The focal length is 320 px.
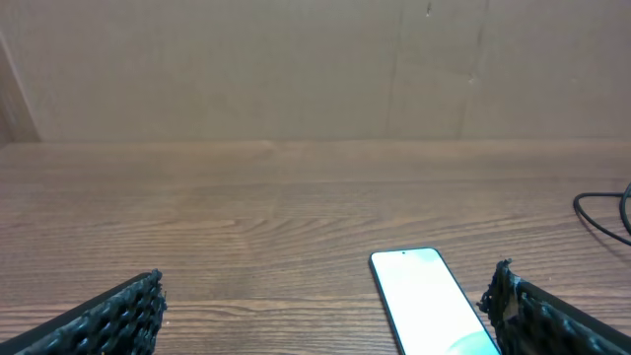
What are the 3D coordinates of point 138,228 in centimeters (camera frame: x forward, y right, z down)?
(38.7, -21.6, 6.1)

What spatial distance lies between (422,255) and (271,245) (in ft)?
0.536

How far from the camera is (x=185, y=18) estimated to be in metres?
0.525

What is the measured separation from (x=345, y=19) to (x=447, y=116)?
0.266 m

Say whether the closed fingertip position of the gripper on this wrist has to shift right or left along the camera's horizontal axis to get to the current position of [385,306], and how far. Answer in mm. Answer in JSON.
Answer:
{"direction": "right", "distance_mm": 63}

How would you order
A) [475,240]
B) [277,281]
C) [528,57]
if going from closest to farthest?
[277,281] < [475,240] < [528,57]

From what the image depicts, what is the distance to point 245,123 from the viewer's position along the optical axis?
2.004 feet

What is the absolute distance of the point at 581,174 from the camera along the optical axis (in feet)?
1.670

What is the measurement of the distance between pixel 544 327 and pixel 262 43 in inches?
22.10

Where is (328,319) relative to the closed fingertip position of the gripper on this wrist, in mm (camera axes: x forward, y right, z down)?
(182, 12, 89)

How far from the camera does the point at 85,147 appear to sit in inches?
23.53

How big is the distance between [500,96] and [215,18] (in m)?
0.532

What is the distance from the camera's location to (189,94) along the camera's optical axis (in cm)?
58.2

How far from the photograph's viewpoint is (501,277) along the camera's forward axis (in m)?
0.090

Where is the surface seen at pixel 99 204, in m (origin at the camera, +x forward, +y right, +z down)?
(0.431, -0.295, 0.036)

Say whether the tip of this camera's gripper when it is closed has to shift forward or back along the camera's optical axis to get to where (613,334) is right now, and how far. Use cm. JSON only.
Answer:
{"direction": "back", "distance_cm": 3.4}

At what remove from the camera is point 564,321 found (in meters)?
0.067

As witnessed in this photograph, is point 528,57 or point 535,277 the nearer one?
point 535,277

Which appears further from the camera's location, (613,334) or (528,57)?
(528,57)

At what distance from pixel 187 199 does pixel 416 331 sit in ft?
1.087

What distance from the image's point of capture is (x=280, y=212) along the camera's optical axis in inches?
16.38

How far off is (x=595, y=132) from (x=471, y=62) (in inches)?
12.56

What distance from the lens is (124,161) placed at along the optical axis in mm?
543

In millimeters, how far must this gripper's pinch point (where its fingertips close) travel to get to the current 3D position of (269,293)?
225

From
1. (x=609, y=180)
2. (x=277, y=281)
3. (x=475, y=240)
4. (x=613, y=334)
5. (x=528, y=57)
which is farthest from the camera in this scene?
(x=528, y=57)

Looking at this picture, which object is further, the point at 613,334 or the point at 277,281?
the point at 277,281

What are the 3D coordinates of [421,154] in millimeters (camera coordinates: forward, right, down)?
(567, 186, -42)
